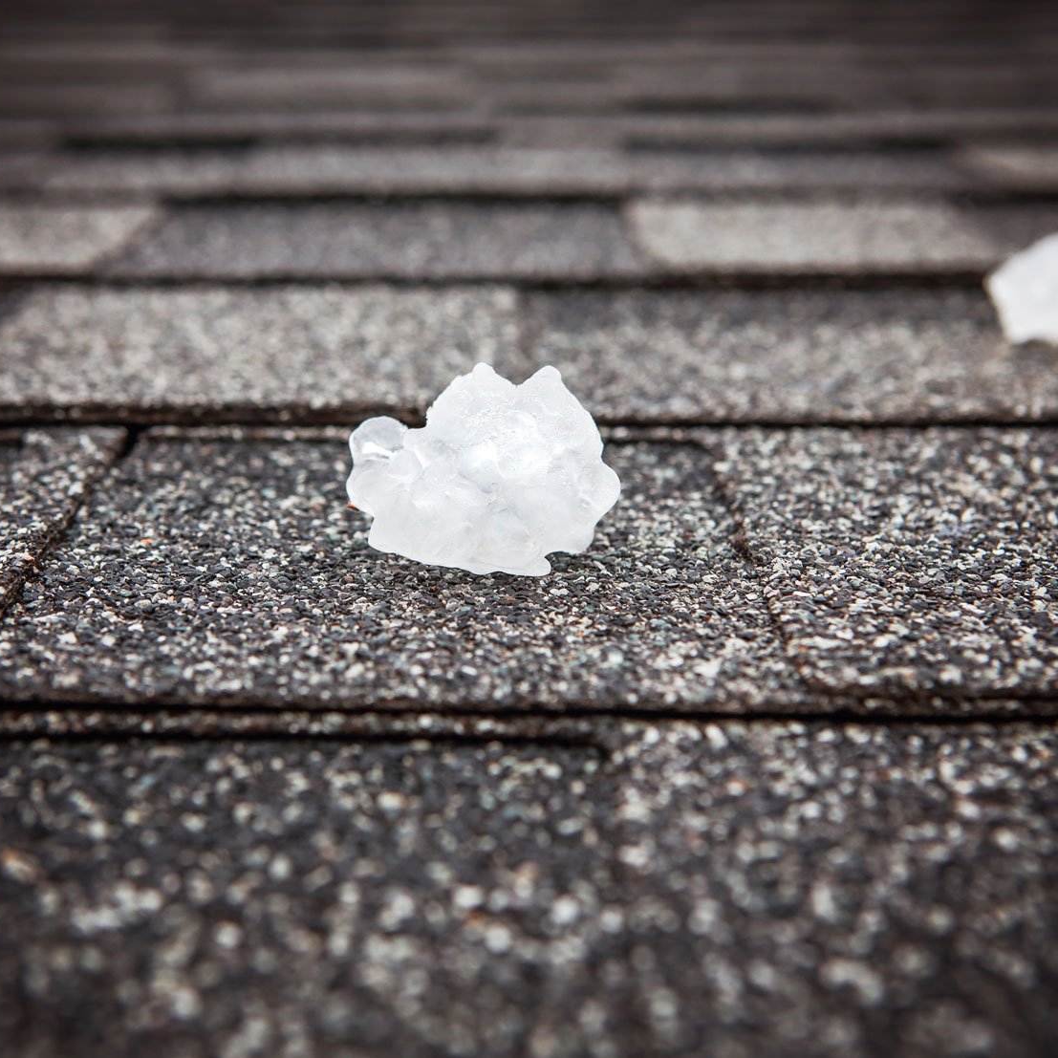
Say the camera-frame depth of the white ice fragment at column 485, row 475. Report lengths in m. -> Approximately 0.267 m.
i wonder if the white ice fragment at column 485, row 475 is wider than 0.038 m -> Yes.
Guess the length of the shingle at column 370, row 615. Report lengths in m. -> Approximately 0.134 m.
